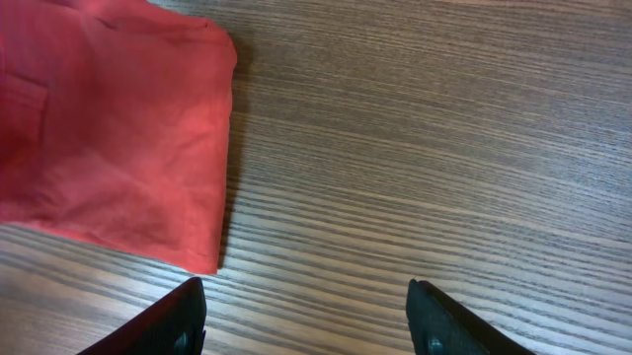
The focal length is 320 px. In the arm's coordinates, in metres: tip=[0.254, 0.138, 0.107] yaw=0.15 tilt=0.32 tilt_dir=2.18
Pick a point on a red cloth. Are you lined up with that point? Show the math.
Red cloth: at (117, 65)
Where the gripper would land: (340, 204)
Gap right in the picture ~ -0.144 m
Gap up in the picture ~ 0.091 m
Picture right, in the arm's axes = (cos(yaw), sin(yaw)) = (cos(0.15), sin(0.15)) = (0.989, 0.149)
Picture up, in the arm's axes = (-sin(yaw), cos(yaw)) = (-0.149, 0.989)
Move = gap right * picture right + gap up * picture up = -0.144 * (0.989, 0.149) + 0.091 * (-0.149, 0.989) = (-0.156, 0.069) m
Target = tip + move = (0.254, 0.138) + (-0.156, 0.069) = (0.098, 0.207) m
Length of the move = sqrt((-0.156)**2 + 0.069**2) = 0.171 m
Lined up (within 0.02 m)? 0.171 >= 0.02, so no
